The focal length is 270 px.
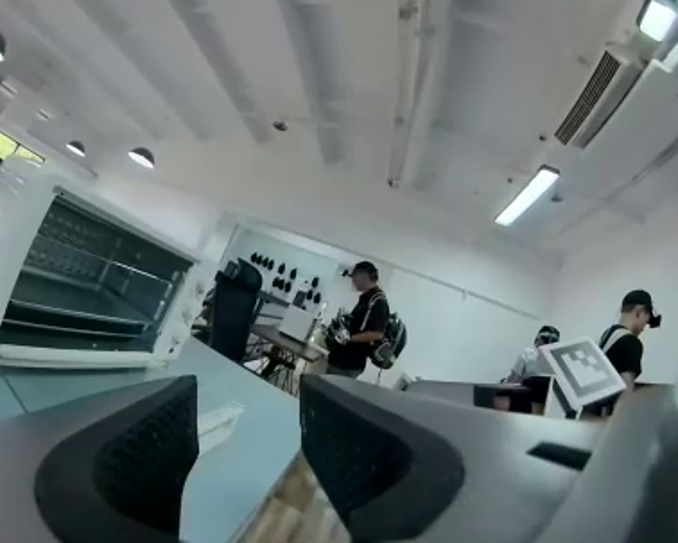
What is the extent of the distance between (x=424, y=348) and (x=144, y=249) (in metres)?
4.261

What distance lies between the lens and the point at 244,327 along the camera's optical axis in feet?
5.605

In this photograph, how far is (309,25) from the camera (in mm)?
2244

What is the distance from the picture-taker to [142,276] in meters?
0.501

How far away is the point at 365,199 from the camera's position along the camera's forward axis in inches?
182.40

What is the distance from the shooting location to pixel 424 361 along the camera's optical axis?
4.166 metres

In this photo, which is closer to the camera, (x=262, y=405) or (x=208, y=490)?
(x=208, y=490)

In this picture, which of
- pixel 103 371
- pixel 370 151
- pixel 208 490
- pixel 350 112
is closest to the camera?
pixel 208 490

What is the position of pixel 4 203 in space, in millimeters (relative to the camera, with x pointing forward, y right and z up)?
(171, -422, 82)

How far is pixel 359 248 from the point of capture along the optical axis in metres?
4.526

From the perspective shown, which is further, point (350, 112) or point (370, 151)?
point (370, 151)

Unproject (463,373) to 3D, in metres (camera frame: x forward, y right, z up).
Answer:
(4.071, 1.906, -1.514)

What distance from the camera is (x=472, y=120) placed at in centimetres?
285.9

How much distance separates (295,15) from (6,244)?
10.561 ft

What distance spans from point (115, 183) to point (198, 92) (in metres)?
2.852

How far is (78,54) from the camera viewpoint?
6.786 feet

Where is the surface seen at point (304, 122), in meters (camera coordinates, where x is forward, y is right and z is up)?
(3.743, -0.430, 2.239)

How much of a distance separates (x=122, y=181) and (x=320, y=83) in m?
4.553

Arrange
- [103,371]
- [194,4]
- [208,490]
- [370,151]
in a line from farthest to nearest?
[370,151] → [194,4] → [103,371] → [208,490]

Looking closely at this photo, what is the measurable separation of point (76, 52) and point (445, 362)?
7.421 metres

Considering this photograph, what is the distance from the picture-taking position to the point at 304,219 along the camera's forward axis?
461.3 centimetres

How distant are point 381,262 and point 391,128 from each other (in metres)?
2.036
